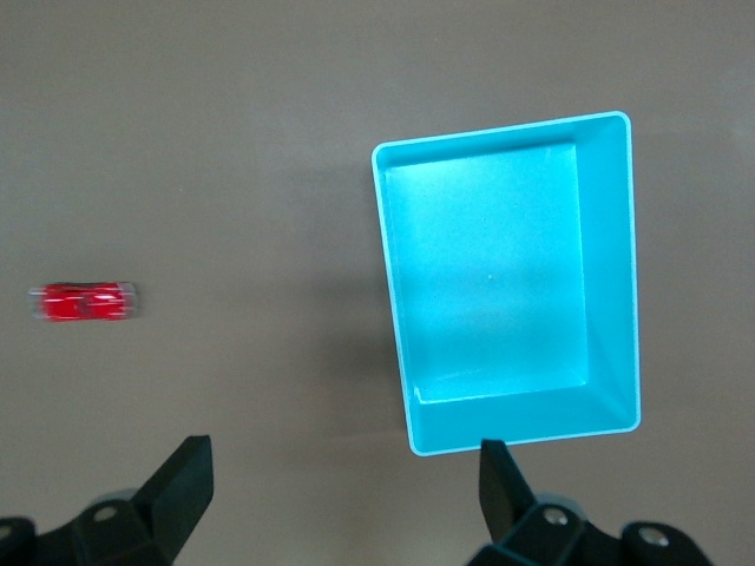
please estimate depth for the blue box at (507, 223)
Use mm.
I'd estimate 528mm.

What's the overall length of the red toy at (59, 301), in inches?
Roughly 5.0in at its longest.

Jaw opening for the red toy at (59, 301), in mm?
About 42mm across.

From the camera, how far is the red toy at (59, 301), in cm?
Its depth is about 52.9cm.

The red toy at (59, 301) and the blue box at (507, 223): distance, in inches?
Around 20.9in, point to point.

